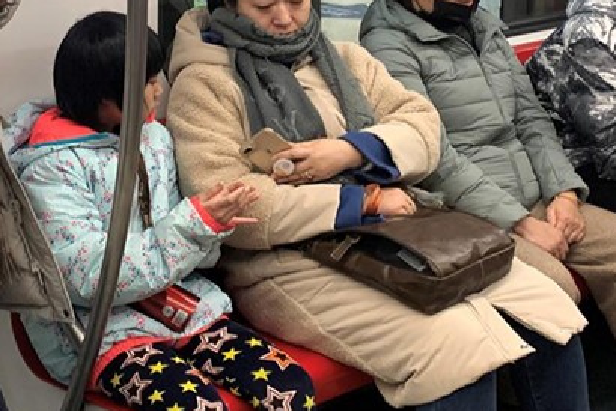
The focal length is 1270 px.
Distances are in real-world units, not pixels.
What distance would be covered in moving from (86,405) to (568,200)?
1403 millimetres

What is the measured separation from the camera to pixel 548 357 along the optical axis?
2.82m

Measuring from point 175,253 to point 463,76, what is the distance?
1.17m

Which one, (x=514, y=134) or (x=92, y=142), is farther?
(x=514, y=134)

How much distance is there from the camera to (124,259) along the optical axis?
2.49m

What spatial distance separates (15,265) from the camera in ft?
7.01

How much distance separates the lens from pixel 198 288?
2719 mm

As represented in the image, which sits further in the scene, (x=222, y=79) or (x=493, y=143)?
(x=493, y=143)

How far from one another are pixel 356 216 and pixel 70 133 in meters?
0.65

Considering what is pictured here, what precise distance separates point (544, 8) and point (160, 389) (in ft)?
9.62

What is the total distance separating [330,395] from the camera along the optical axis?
270 cm

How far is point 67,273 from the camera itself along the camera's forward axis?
2.47 m

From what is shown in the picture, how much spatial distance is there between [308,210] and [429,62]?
759 mm

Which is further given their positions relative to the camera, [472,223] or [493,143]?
[493,143]

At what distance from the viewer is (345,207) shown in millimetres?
2791

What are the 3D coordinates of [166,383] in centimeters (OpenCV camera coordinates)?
(-28, 35, 251)

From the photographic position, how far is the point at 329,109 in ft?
9.92

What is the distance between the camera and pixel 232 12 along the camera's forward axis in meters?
2.92

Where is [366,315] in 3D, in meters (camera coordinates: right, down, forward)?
(0.12, 0.23, 2.69)

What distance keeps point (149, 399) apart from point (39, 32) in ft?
3.00

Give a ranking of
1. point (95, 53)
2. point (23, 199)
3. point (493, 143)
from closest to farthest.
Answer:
1. point (23, 199)
2. point (95, 53)
3. point (493, 143)

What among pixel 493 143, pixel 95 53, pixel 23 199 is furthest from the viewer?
pixel 493 143

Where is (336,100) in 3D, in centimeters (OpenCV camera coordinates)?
(7, -25, 305)
